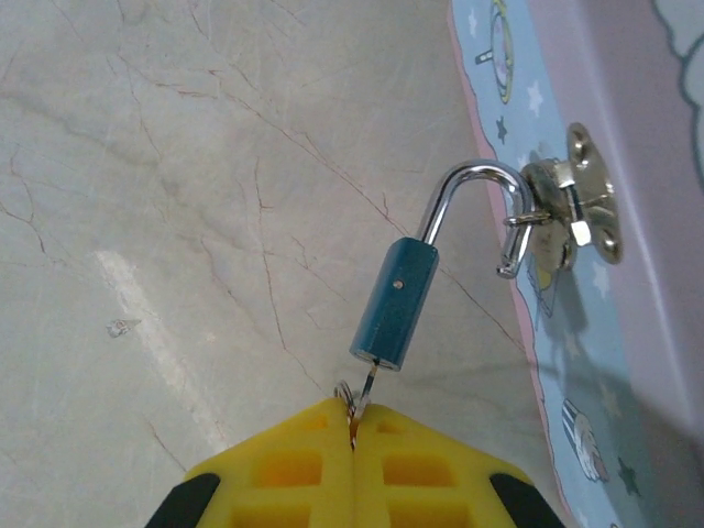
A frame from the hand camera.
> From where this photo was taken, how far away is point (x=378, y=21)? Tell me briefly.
Point (x=378, y=21) sits 140 millimeters from the camera.
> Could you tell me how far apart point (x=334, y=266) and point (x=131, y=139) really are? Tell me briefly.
Straight-line distance, point (x=334, y=266) to point (x=131, y=139): 82 millimeters.
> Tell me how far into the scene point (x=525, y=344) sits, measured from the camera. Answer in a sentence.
The distance from the camera to point (x=525, y=344) comes out to 125 millimeters.
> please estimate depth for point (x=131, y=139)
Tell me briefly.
The z-distance from the camera to point (x=131, y=139) is 144 millimeters.
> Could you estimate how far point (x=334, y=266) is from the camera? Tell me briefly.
Point (x=334, y=266) appears at a camera distance of 134 millimeters.
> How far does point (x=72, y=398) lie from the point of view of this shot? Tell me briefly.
The camera is separated from point (x=72, y=398) by 138 millimeters.
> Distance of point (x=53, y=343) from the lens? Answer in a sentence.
As far as I can tell, point (x=53, y=343) is 140 millimeters from the camera.
